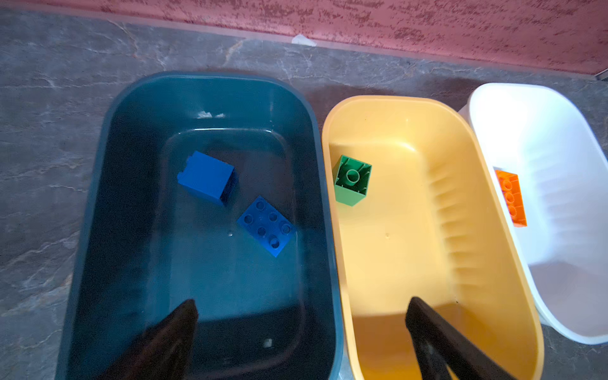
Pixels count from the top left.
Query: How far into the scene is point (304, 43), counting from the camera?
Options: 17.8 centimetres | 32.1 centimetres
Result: 32.1 centimetres
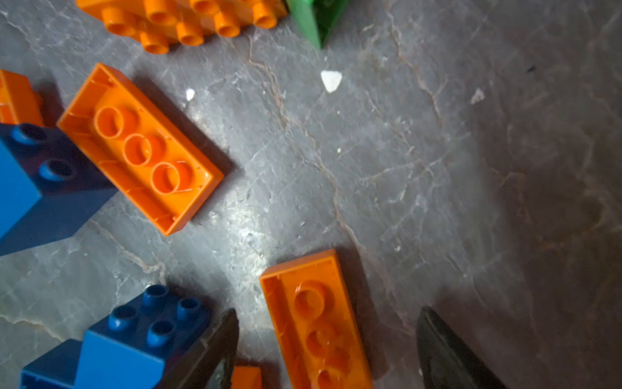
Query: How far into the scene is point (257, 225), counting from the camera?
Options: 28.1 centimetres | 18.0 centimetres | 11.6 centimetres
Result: 11.6 centimetres
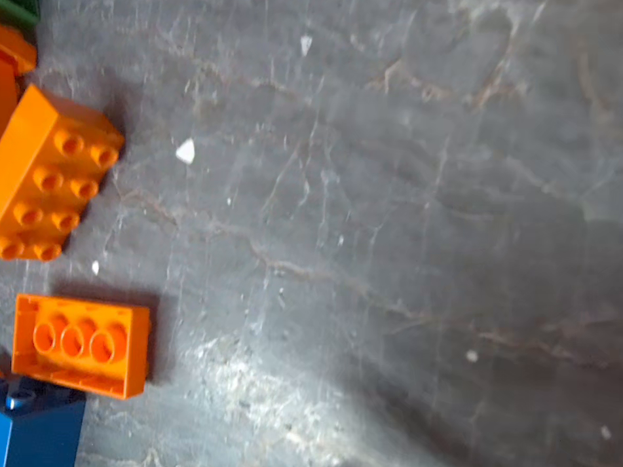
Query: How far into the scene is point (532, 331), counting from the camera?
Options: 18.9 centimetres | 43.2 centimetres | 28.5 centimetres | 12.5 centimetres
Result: 12.5 centimetres
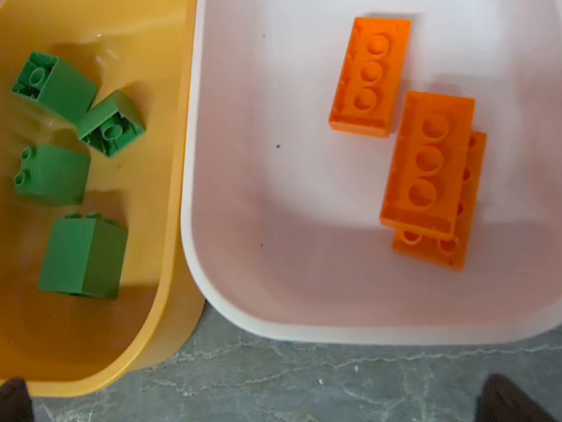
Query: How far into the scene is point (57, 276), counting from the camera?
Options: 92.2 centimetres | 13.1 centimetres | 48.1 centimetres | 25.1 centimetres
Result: 25.1 centimetres
